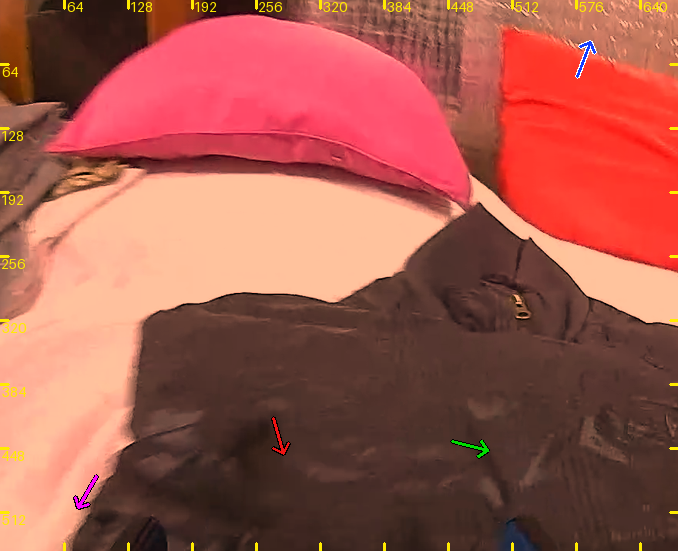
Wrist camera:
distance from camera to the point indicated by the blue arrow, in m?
Close to 0.679 meters.
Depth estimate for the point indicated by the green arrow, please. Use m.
It's roughly 0.189 meters from the lens.
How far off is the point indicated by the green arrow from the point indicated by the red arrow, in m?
0.090 meters
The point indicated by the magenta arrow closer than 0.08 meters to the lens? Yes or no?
no
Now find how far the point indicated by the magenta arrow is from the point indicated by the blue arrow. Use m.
I get 0.926 meters.
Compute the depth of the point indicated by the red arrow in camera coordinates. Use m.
It's about 0.190 meters away.
